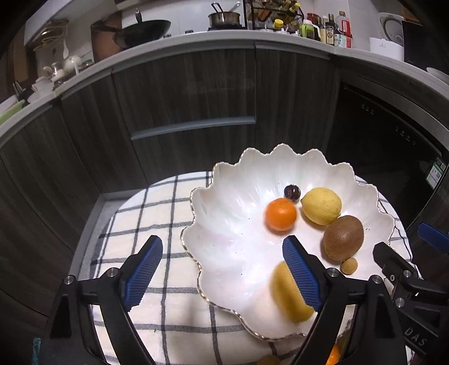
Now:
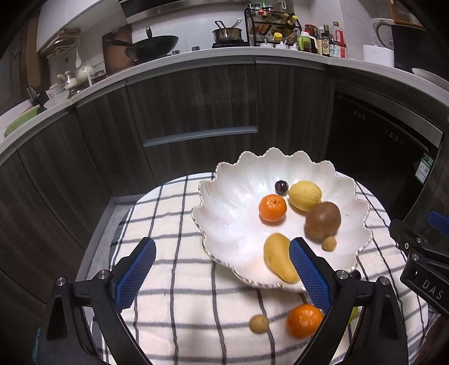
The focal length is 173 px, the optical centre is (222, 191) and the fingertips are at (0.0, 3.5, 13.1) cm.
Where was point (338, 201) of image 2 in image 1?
[358, 212]
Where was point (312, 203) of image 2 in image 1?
[332, 217]
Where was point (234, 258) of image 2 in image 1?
[237, 293]
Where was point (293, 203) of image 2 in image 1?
[308, 214]
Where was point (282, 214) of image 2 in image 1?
[292, 223]
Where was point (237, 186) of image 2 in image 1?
[239, 192]
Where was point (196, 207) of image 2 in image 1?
[187, 227]
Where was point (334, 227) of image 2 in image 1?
[356, 246]
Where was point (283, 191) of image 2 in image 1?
[294, 199]
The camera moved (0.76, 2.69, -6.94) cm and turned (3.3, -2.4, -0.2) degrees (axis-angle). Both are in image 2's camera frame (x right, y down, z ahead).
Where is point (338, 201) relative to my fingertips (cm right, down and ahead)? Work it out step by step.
Same point in image 1: (358, 212)
Lens distortion: too large to triangulate
Estimated depth: about 27.2 cm
Right of the camera: about 21.9 cm
Down from the camera: about 2.0 cm
From the fingertips = (right, down, depth) - fingertips = (21.9, 2.0, 27.2) - (0.0, 3.5, 13.1) = (21.9, -1.5, 14.1) cm
Would closing now pinch that exact spot? no
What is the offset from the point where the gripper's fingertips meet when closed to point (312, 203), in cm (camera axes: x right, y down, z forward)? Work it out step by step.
Same point in image 1: (332, 217)
Lens distortion: too large to triangulate
Estimated depth: about 26.2 cm
Right of the camera: about 15.1 cm
Down from the camera: about 2.1 cm
From the fingertips = (right, down, depth) - fingertips = (15.1, 2.1, 26.2) - (0.0, 3.5, 13.1) = (15.1, -1.4, 13.1) cm
Would closing now pinch that exact spot? no
